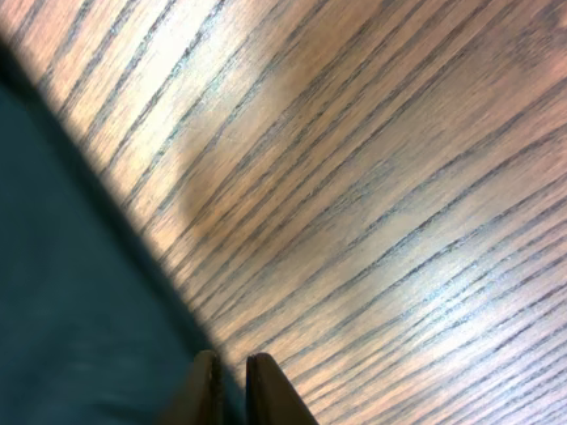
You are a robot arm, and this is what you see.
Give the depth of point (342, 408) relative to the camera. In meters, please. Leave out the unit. 0.158
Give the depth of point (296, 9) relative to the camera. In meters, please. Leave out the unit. 0.109
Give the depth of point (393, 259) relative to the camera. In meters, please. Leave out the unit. 0.135
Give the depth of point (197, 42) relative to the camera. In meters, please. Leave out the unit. 0.112
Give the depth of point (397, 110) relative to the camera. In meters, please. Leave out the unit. 0.118
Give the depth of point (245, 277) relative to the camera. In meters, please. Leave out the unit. 0.138
